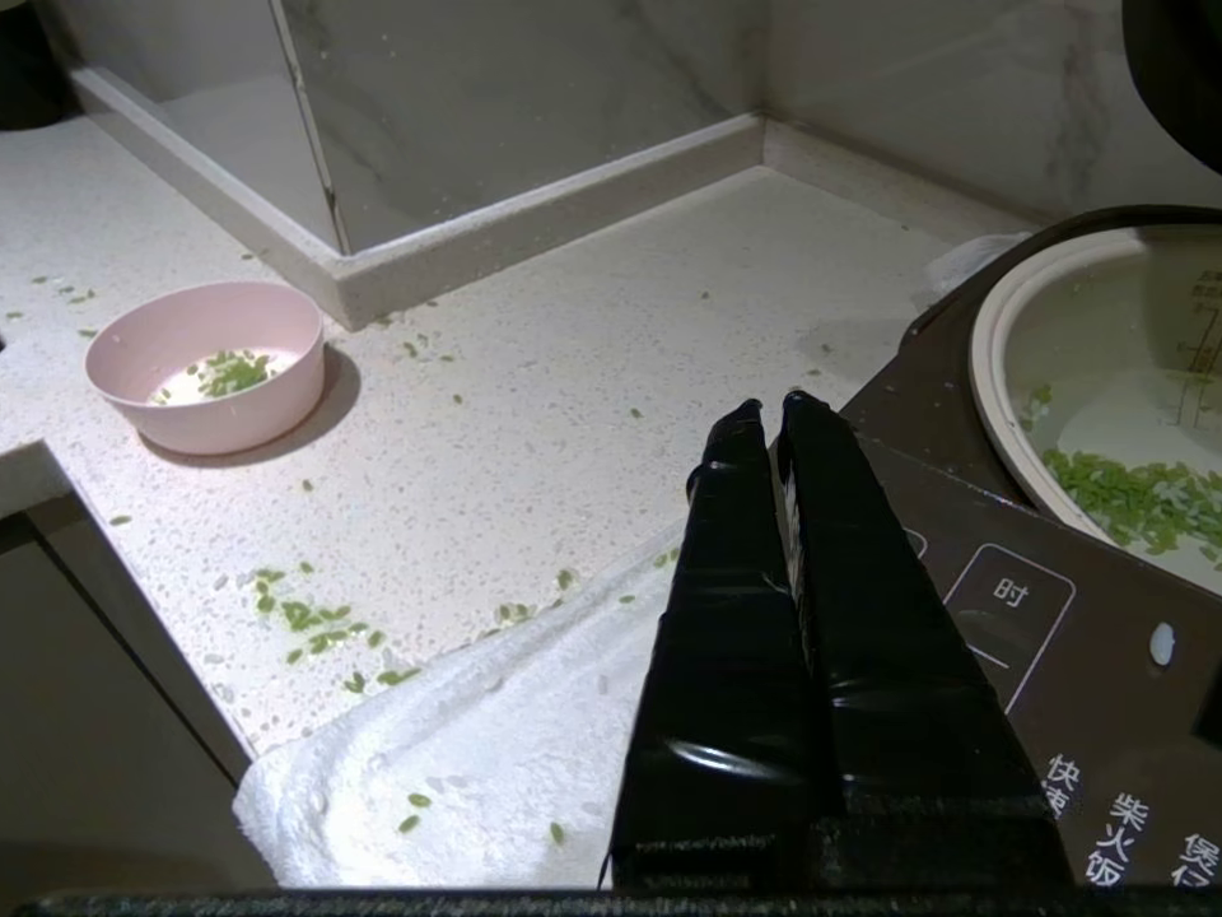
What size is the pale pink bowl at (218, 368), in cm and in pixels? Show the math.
True size ≈ 11.7 cm
Edges: (90, 381), (323, 358)
Size in pixels = √((323 − 90)² + (381 − 358)²) = 234 px
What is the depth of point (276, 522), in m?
0.411
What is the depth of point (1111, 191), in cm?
57.5
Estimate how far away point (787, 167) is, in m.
0.732
